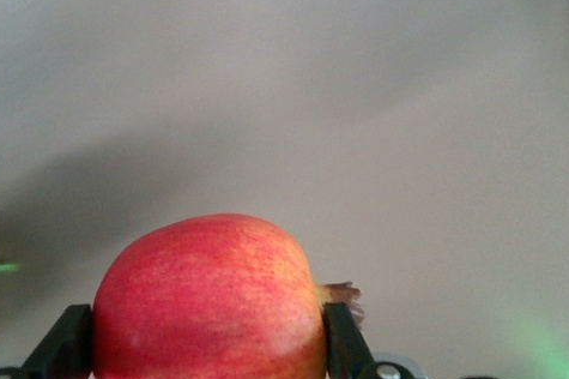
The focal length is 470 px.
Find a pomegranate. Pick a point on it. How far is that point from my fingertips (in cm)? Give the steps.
Where the fingertips would meet: pixel (208, 316), depth ≈ 16.4 cm
Pomegranate: pixel (210, 340), depth ≈ 12.2 cm
Forward = object depth − fingertip depth = 12.2 − 16.4 = -4.2 cm
Right of the fingertips ≈ 0.3 cm
Down from the fingertips ≈ -0.9 cm
Straight-line distance = √(forward² + right² + down²) = √((-4.2)² + 0.3² + (-0.9)²) = 4.3 cm
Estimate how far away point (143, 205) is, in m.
0.338
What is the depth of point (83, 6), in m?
0.268
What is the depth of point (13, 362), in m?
0.398
